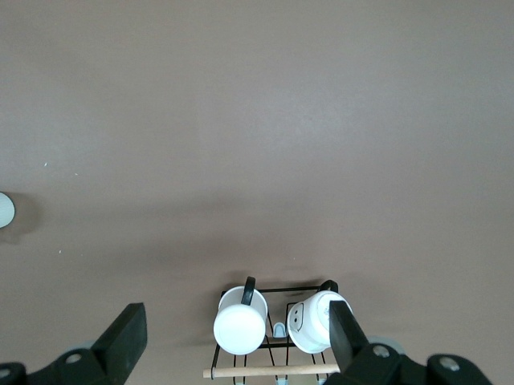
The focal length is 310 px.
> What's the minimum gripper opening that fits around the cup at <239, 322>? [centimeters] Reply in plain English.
Approximately 8.1 cm.
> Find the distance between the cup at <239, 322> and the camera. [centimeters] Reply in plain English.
Estimated at 51.7 cm.
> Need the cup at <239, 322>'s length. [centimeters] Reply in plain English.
Best guess, 11.6 cm.
